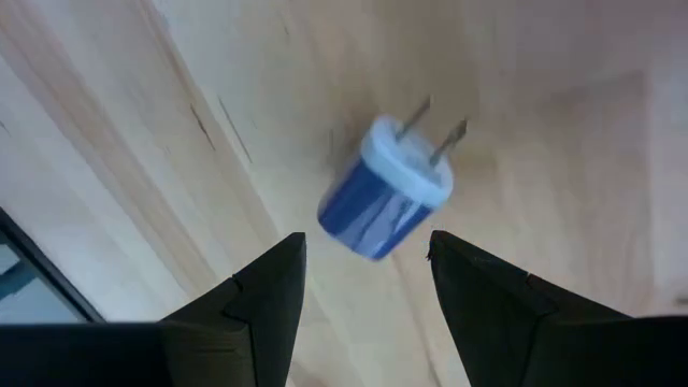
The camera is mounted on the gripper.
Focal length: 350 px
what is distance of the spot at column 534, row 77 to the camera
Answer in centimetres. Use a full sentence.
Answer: The estimated depth of the spot at column 534, row 77 from the camera is 10.5 centimetres.
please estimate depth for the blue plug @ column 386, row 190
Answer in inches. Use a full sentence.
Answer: From the lens, the blue plug @ column 386, row 190 is about 3.9 inches away.
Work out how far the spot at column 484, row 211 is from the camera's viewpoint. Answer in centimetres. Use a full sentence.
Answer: Seen from the camera, the spot at column 484, row 211 lies at a depth of 12.9 centimetres.
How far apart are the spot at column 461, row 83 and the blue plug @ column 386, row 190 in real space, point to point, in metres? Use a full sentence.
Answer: In the real scene, the spot at column 461, row 83 and the blue plug @ column 386, row 190 are separated by 0.044 metres, point to point.
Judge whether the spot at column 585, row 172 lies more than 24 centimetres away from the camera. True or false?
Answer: false
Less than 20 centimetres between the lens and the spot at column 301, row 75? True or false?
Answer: true
